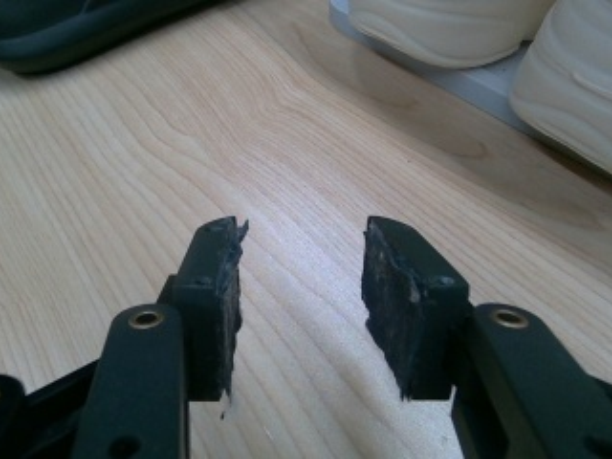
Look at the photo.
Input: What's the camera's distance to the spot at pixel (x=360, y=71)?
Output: roughly 0.222 meters
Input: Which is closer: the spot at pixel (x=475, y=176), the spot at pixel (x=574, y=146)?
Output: the spot at pixel (x=574, y=146)
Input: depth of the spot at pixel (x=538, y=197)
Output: roughly 0.174 meters
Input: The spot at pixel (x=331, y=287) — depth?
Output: roughly 0.161 meters
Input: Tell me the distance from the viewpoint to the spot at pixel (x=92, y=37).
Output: roughly 0.242 meters
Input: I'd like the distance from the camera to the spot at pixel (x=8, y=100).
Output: roughly 0.240 meters
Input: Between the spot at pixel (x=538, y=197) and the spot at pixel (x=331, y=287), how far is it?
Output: roughly 0.091 meters
